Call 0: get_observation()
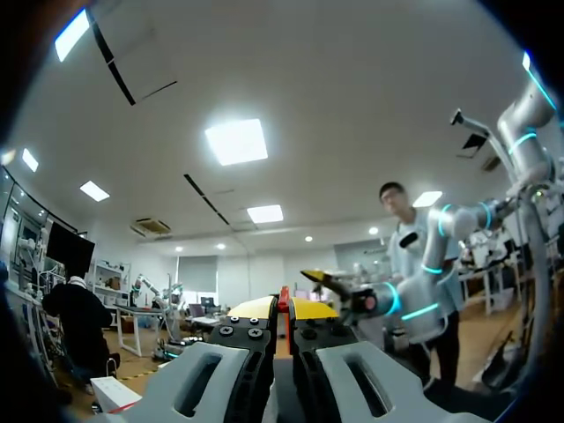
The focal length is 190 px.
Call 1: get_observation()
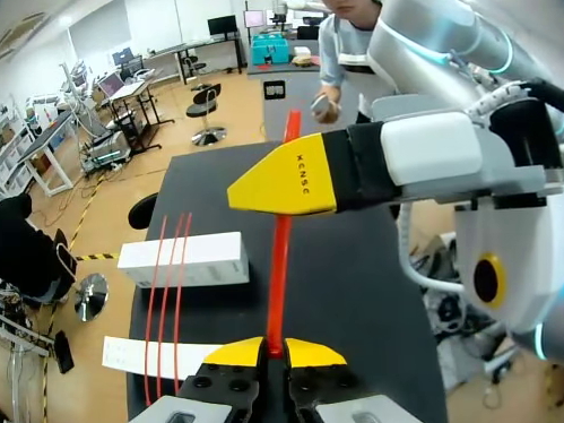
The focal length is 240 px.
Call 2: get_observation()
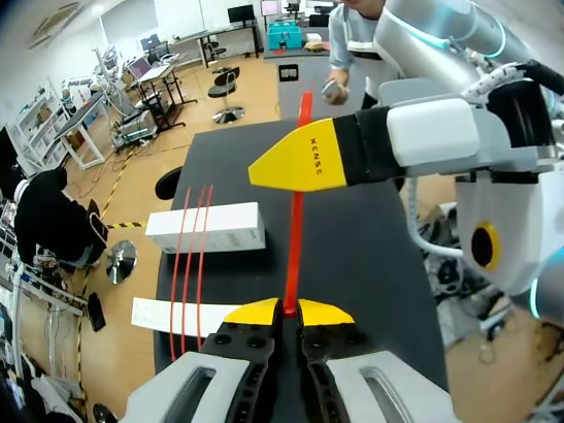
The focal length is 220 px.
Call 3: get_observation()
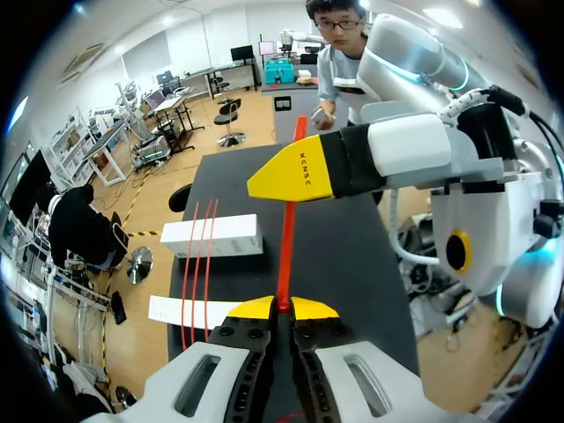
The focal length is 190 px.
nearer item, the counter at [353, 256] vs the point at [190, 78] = the counter at [353, 256]
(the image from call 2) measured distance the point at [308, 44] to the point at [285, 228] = 5 ft
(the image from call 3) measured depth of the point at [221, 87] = 9 ft
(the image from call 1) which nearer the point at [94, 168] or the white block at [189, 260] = the white block at [189, 260]
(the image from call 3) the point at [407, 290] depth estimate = 3 ft
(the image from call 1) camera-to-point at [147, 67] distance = 12 ft
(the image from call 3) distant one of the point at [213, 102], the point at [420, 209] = the point at [213, 102]
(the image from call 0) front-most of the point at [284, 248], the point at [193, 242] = the point at [193, 242]
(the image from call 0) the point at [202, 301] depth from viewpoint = 16 ft
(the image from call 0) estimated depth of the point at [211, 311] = 14 ft
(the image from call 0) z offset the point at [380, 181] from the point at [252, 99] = 5 ft
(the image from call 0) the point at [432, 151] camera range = 7 ft
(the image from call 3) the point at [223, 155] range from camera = 3 ft
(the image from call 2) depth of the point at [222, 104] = 8 ft
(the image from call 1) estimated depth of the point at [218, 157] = 3 ft
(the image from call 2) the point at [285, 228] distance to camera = 2 ft
